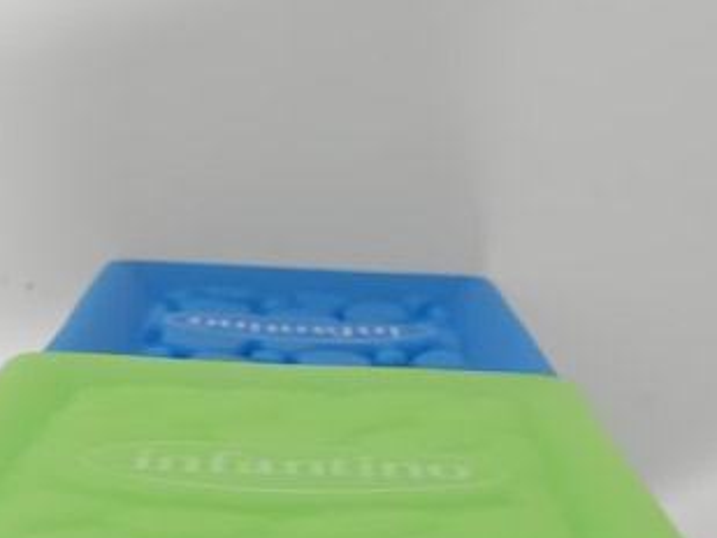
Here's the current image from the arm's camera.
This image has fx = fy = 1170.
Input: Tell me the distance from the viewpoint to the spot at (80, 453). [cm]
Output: ~8.4 centimeters.
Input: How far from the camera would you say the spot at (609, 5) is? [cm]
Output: ~15.7 centimeters.
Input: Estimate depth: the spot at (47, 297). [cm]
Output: ~16.2 centimeters.
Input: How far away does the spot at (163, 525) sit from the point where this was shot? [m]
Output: ~0.074 meters.
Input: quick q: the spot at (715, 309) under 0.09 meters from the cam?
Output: No.
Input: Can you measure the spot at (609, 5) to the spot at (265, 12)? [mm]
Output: ~44 millimeters.
